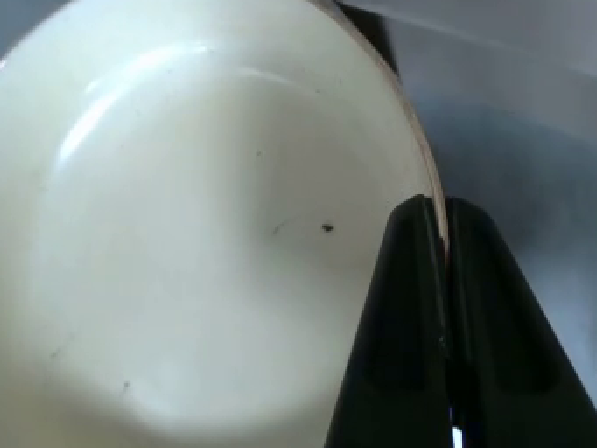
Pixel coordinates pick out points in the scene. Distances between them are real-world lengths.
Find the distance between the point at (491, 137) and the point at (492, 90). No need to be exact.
~18 cm
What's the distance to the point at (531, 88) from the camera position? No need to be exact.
~62 cm
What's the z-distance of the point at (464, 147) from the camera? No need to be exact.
~82 cm
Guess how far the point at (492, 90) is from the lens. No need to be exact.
~64 cm
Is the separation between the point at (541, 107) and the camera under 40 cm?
Nope
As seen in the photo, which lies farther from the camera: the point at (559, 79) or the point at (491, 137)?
The point at (491, 137)
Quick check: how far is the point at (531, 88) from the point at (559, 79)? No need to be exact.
~3 cm
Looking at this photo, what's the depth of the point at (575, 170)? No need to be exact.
~77 cm
